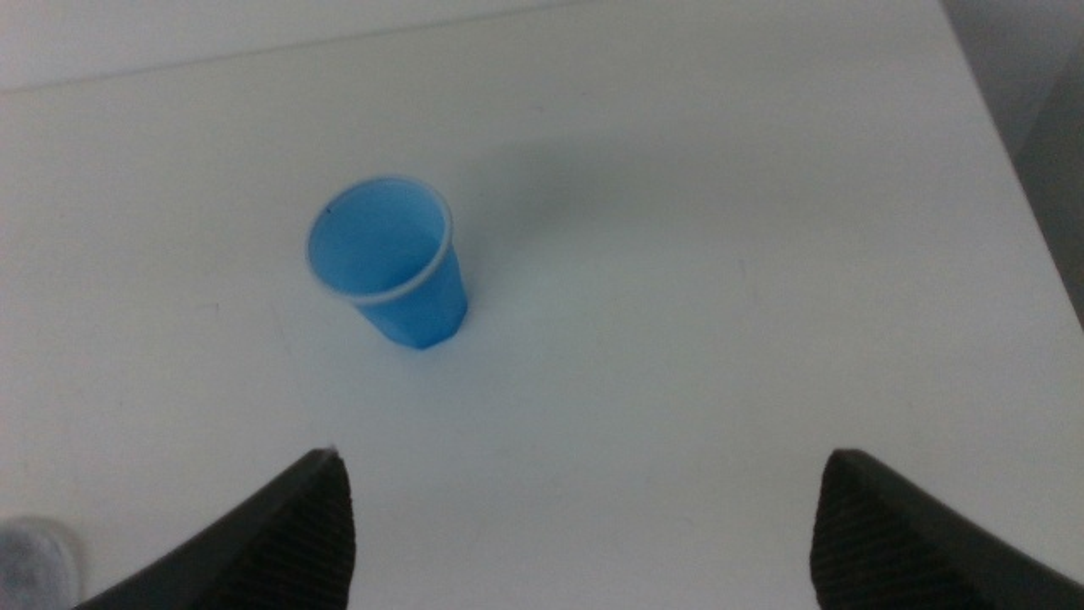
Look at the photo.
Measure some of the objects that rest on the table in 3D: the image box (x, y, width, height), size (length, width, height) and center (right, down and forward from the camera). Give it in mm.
- blue plastic cup: [308, 176, 159, 173], [73, 66, 78], [-71, -15, 393] mm

